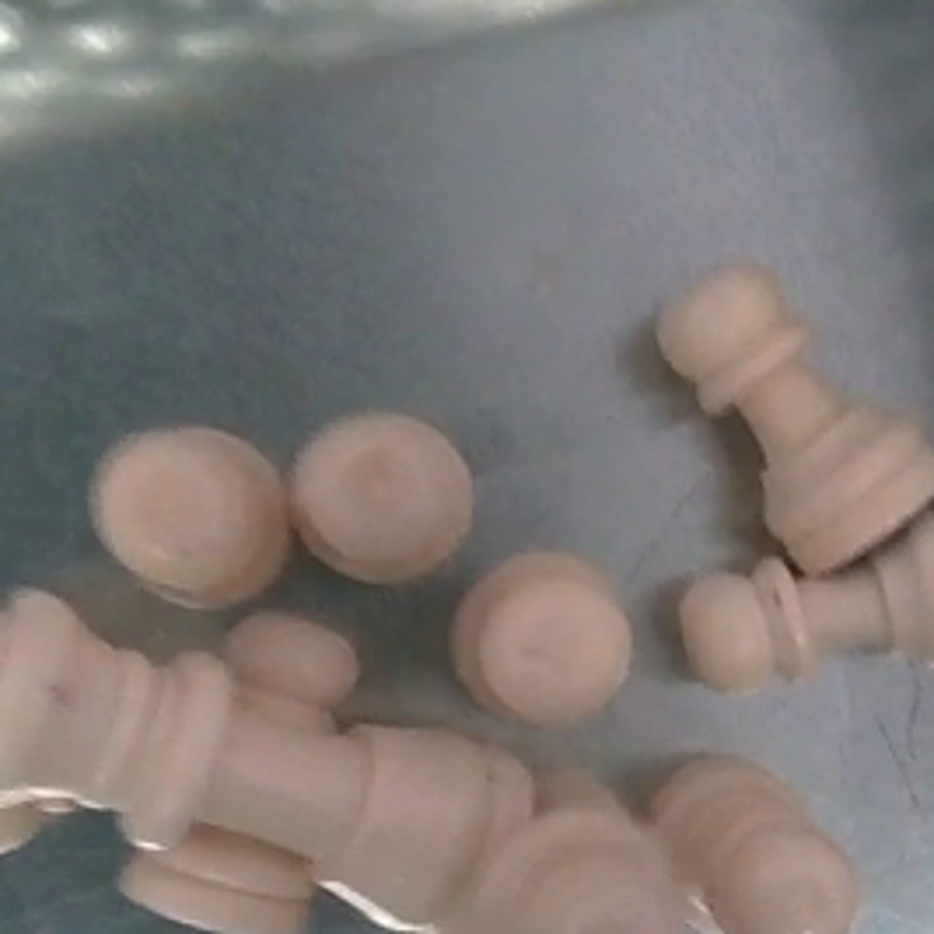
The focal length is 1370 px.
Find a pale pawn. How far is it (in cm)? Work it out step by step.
Position in the image: (848, 473)
Edges: (683, 292), (890, 533)
Span in the image = sqrt((890 - 683)**2 + (533 - 292)**2) = 318 px
Real span ~ 2.8 cm
Depth = focal length * real span / span in the image = 1370 * 2.8 / 318 = 12.1 cm
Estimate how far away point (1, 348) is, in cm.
12.7
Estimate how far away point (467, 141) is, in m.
0.130
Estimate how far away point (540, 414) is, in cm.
13.1
